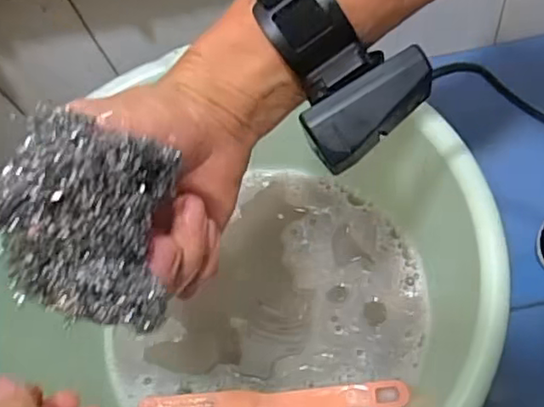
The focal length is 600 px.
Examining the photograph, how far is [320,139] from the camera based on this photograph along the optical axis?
291 mm

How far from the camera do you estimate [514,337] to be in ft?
1.73

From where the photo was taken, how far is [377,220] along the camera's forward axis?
571mm

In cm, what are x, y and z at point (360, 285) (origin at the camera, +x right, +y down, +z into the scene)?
(8.3, 7.7, 54.7)

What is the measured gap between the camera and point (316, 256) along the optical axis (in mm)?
570

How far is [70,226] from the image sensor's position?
22.9 cm

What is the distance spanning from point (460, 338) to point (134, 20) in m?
0.41

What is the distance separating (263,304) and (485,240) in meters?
0.23

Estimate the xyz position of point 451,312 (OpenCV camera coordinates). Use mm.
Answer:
(164, 99, 526)

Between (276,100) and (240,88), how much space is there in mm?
21

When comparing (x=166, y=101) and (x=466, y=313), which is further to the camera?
(x=466, y=313)

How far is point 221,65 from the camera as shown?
296 mm

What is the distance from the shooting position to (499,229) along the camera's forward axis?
40.3cm

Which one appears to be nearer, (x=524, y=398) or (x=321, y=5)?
(x=321, y=5)

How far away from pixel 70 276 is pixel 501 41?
0.59 m

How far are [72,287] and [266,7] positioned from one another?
14.9cm

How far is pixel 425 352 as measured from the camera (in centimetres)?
51.1

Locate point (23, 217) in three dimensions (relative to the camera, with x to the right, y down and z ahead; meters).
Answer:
(-0.085, 0.005, 0.219)

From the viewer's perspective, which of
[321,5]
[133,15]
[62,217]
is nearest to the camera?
[62,217]

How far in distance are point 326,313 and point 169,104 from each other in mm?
318

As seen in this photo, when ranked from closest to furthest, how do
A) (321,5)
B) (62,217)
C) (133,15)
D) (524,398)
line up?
1. (62,217)
2. (321,5)
3. (524,398)
4. (133,15)

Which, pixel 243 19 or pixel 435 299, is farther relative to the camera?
pixel 435 299

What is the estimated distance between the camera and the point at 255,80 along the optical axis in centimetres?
29.8
